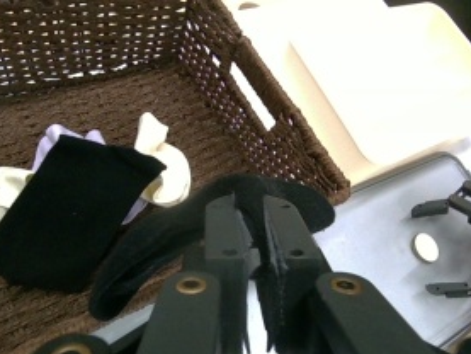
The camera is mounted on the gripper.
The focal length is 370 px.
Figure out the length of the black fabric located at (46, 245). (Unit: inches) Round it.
It comes to about 5 in.
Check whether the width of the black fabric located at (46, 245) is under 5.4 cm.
no
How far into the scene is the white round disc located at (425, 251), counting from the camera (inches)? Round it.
17 in.
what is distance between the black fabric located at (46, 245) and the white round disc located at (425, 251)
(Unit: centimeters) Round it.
Roughly 41 cm.
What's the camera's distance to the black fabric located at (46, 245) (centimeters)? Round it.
About 29 cm.
